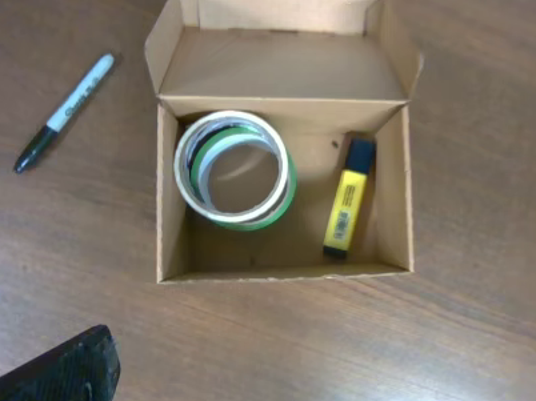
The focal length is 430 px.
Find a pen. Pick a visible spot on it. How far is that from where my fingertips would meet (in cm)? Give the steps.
Where the fingertips would meet: pixel (329, 349), depth ~ 9.5 cm
Pen: pixel (63, 113), depth ~ 39.8 cm
Ahead = object depth - fingertip depth = 39.8 - 9.5 = 30.3 cm
Right of the fingertips ~ -24.7 cm
Down from the fingertips ~ -10.6 cm
Total distance = sqrt(ahead**2 + right**2 + down**2) = sqrt(30.3**2 + (-24.7)**2 + (-10.6)**2) = 40.5 cm
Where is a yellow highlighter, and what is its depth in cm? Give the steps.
Pixel: (363, 149)
Opposite edges: (332, 256), (364, 141)
Size in pixels = sqrt((364 - 332)**2 + (256 - 141)**2) = 119 px
Real size ~ 11.7 cm
Distance from the camera = focal length * real size / size in pixels = 430 * 11.7 / 119 = 42.3 cm
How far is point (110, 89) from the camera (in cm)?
41.3
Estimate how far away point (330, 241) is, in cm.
41.8
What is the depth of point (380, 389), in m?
0.43
